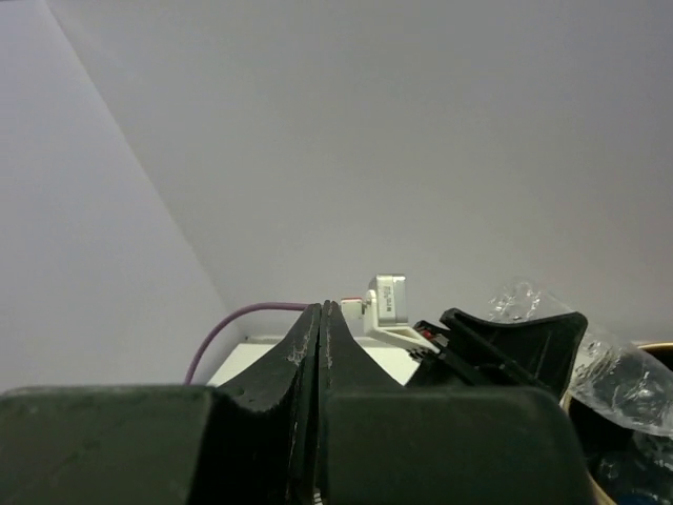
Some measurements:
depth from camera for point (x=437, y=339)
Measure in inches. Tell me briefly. Around 12.6 inches.
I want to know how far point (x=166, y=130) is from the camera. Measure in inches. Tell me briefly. 35.7 inches or so.
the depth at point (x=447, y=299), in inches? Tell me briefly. 34.4 inches, roughly.
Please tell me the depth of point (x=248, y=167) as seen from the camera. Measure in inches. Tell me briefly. 34.6 inches.
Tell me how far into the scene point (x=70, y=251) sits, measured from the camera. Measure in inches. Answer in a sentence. I'd estimate 32.8 inches.
